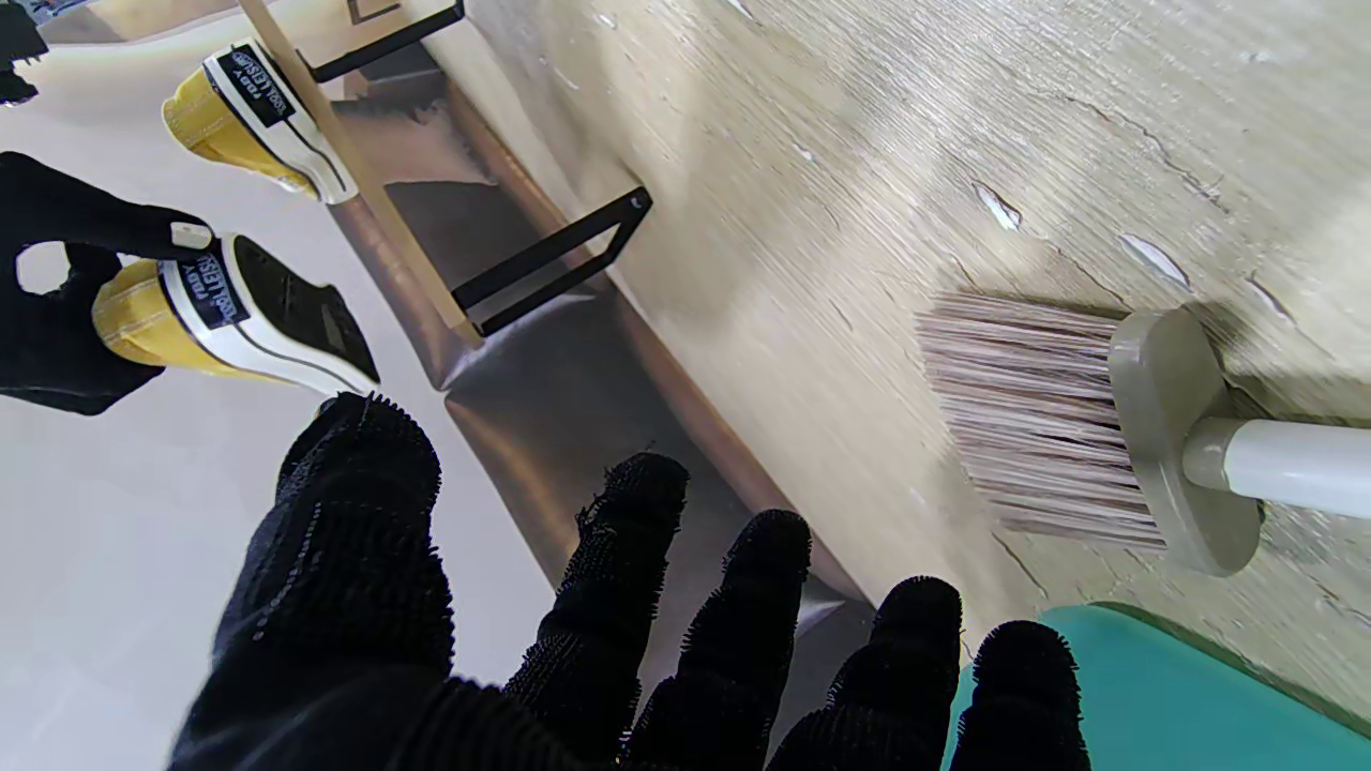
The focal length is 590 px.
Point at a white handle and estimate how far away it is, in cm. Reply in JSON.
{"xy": [1285, 462], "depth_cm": 11.8}
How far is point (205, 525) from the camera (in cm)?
52.7
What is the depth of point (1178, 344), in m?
0.134
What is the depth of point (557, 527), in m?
0.515
